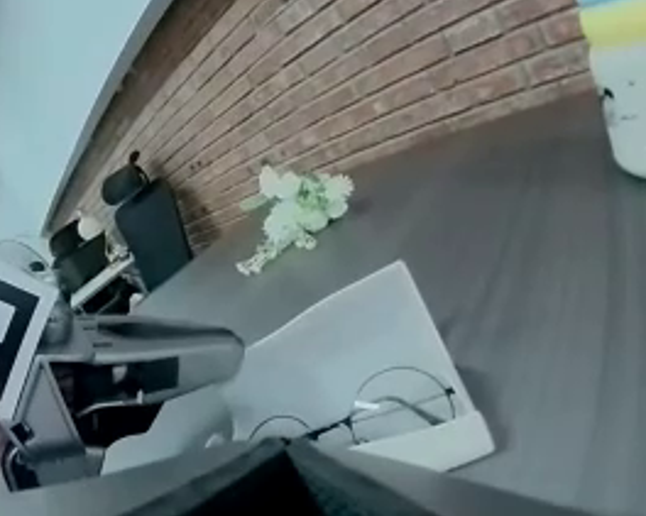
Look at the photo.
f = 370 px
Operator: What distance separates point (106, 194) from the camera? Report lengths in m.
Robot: It's about 1.542 meters away.
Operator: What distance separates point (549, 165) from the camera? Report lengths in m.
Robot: It's about 0.363 meters away.
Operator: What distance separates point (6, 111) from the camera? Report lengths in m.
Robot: It's about 1.944 meters away.
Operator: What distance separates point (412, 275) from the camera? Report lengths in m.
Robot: It's about 0.323 meters away.
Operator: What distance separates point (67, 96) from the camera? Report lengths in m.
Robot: It's about 1.385 meters away.
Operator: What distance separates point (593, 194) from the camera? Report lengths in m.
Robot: It's about 0.279 meters away.
